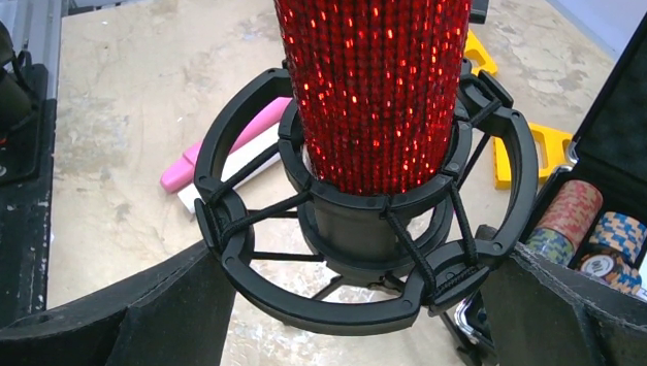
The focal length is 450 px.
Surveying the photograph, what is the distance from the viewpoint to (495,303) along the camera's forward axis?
0.134 metres

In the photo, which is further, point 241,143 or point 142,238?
point 241,143

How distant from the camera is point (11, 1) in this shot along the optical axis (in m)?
0.727

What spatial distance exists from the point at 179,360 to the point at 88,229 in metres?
0.412

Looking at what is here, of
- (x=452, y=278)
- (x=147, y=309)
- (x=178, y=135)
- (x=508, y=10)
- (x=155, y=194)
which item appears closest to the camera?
(x=147, y=309)

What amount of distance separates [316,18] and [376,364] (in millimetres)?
336

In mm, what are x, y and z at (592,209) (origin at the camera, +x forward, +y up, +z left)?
(384, -24, -244)

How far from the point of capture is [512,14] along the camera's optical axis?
639mm

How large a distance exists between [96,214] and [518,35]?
57.6cm

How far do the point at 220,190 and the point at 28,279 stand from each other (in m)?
0.404

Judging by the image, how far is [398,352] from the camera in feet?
1.205

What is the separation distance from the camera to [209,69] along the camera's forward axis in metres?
0.605

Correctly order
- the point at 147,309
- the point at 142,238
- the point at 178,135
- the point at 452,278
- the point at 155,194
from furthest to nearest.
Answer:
the point at 178,135 > the point at 155,194 > the point at 142,238 > the point at 452,278 > the point at 147,309

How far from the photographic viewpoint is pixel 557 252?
35.9 centimetres

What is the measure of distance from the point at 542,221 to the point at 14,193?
53.4cm

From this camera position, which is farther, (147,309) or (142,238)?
(142,238)

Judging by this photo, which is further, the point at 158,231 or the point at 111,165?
the point at 111,165

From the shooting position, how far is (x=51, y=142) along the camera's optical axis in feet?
1.782

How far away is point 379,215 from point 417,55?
4.3 cm

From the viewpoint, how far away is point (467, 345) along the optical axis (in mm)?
355

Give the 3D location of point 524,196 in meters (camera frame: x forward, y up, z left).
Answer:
(0.121, -0.004, -0.057)

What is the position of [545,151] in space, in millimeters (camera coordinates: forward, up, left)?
(469, 35, -242)

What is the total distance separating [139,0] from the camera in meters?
0.778
